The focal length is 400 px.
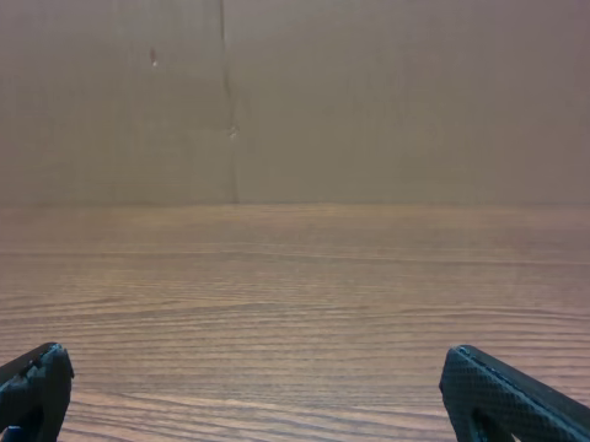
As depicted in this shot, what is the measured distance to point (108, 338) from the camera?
1.188ft

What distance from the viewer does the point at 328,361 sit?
342 mm

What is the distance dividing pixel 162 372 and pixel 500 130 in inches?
21.31

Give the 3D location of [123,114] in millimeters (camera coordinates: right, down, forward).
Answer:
(-258, -160, 576)

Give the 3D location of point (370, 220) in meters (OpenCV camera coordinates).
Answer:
(0.107, -0.001, 0.589)

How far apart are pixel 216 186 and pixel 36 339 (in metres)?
0.342

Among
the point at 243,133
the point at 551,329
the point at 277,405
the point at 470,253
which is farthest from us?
the point at 243,133

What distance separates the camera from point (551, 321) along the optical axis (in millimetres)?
392

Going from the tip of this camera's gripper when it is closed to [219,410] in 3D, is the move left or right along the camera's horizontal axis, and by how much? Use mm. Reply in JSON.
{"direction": "left", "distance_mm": 48}

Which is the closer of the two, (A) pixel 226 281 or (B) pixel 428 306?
(B) pixel 428 306

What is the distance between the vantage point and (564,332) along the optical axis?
380 mm

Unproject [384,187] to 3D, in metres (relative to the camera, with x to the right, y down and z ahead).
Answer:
(0.134, -0.052, 0.627)

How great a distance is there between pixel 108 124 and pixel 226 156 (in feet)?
0.614

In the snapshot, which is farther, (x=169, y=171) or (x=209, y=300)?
(x=169, y=171)

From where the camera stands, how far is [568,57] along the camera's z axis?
0.546 m

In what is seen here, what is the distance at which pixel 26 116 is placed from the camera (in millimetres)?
576

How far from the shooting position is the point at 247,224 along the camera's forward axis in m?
0.579

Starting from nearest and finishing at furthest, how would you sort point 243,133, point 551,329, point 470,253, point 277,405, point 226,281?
point 277,405, point 551,329, point 226,281, point 470,253, point 243,133

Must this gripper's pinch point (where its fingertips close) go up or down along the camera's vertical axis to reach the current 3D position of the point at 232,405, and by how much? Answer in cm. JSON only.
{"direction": "down", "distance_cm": 10.6}

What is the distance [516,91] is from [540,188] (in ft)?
0.509

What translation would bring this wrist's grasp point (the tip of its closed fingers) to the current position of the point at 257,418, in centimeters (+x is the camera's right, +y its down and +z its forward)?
(-1.8, 11.0, 19.6)

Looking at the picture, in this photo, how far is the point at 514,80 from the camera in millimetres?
558

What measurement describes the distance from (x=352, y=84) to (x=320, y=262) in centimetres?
25.4

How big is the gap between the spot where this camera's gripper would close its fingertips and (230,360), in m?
0.265

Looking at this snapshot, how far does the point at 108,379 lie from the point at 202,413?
8.9 centimetres

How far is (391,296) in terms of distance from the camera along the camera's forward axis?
0.425 meters

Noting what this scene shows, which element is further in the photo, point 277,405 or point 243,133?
point 243,133
